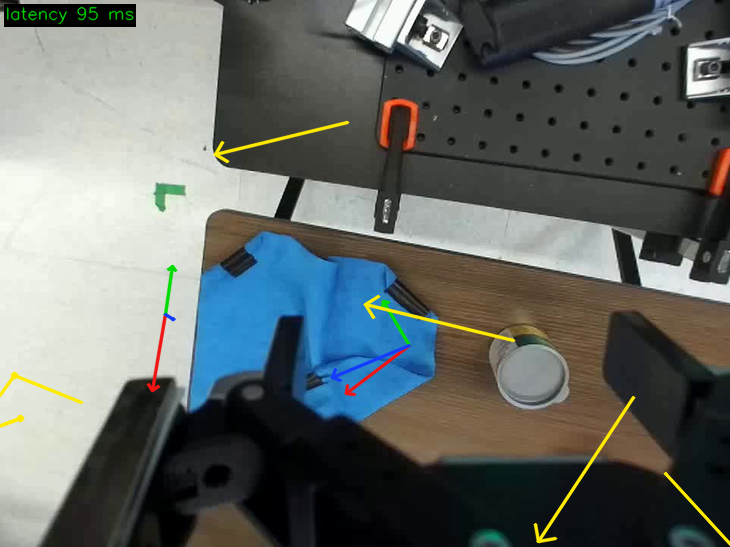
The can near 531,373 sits 19.7 inches from the camera.
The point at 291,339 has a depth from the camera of 5.5 inches.
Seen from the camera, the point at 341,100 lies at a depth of 18.5 inches.
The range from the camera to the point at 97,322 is 53.4 inches.
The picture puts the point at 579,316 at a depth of 21.5 inches.
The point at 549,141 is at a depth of 17.7 inches.
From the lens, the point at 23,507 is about 60.2 inches away.
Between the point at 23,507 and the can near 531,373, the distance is 62.7 inches.
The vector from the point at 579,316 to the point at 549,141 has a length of 7.4 inches.
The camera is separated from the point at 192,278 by 51.2 inches.
